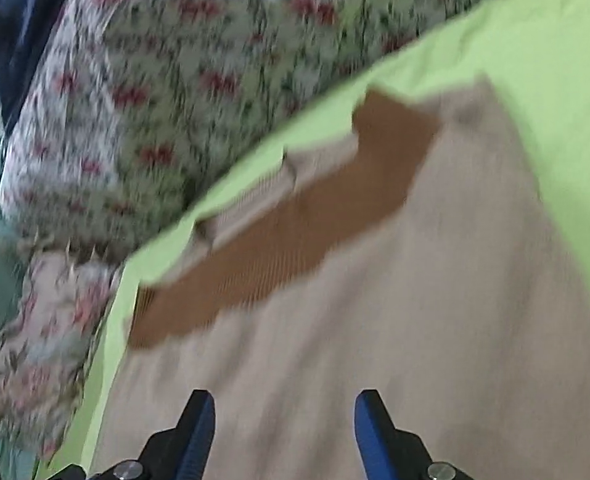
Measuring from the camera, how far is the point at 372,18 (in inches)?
13.26

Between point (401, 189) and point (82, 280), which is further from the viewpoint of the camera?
point (82, 280)

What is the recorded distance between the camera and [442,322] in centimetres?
14.8

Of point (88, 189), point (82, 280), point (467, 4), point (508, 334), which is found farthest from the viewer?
point (82, 280)

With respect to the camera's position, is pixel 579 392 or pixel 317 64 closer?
pixel 579 392

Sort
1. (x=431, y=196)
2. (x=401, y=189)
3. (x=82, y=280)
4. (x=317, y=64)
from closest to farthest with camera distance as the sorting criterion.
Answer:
(x=431, y=196) < (x=401, y=189) < (x=317, y=64) < (x=82, y=280)

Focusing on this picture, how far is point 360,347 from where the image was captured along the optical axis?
0.178 metres

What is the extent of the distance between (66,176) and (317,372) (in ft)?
1.761

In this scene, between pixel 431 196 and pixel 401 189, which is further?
pixel 401 189

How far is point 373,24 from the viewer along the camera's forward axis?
0.342 metres

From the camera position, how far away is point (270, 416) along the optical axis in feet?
0.620

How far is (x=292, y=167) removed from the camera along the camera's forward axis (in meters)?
0.347

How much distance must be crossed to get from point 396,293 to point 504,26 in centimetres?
26.7

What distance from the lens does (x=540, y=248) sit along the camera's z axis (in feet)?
0.405

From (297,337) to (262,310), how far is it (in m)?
0.050

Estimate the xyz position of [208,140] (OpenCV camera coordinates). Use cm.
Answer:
(-11.0, -13.1, 47.7)

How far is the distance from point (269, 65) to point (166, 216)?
0.958ft

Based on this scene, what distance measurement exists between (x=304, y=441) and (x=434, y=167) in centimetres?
15.7

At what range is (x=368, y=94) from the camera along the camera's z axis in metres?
0.254

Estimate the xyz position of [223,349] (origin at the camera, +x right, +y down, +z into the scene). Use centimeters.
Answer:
(-5.1, 7.7, 26.1)

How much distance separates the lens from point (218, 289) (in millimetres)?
324

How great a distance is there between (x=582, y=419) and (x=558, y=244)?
2.57 inches

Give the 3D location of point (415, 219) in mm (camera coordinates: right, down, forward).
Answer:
(66, -13, 202)
